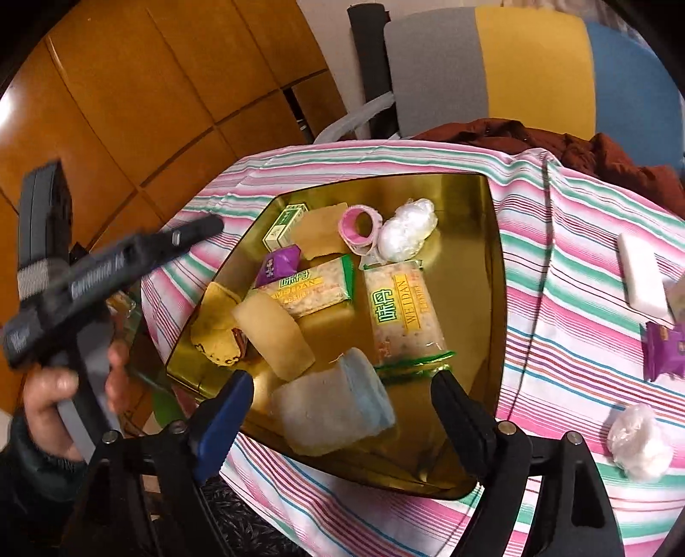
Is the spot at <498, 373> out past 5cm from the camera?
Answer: yes
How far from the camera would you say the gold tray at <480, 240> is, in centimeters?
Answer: 24.0cm
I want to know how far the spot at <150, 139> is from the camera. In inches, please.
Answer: 23.9in
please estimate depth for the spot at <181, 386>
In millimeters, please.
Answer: 224mm
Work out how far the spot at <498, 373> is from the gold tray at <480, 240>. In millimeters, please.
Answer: 165mm
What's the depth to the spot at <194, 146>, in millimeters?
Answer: 750mm
